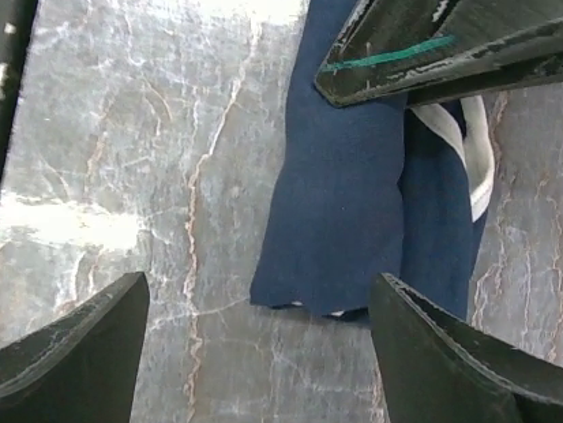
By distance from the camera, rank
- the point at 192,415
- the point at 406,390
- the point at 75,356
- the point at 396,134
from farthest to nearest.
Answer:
1. the point at 192,415
2. the point at 396,134
3. the point at 406,390
4. the point at 75,356

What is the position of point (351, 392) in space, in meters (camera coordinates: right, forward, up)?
(0.025, 0.196, -0.067)

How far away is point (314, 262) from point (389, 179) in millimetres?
35

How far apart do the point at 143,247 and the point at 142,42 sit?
0.231ft

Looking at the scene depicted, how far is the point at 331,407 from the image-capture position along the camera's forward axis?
0.196 metres

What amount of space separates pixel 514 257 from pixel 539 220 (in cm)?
1.6

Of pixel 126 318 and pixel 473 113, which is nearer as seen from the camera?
pixel 126 318

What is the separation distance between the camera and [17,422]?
0.233 feet

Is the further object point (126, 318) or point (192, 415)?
point (192, 415)

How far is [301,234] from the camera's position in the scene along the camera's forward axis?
0.559 feet

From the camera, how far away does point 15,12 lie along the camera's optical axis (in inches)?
6.93

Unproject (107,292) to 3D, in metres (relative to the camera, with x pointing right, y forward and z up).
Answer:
(-0.043, 0.129, -0.020)

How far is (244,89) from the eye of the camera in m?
0.186

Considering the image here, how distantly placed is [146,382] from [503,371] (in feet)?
0.453

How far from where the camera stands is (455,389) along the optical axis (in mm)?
86

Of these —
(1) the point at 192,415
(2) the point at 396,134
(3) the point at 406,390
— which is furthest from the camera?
(1) the point at 192,415

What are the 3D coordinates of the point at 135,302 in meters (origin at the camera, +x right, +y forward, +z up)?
(-0.038, 0.136, -0.023)

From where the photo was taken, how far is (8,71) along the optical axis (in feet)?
0.580

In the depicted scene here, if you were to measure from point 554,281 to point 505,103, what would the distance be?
0.069m

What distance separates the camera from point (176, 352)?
0.188 meters

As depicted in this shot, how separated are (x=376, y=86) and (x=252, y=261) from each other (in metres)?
0.076

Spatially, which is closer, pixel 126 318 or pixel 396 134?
pixel 126 318

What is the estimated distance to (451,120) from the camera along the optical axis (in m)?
0.186
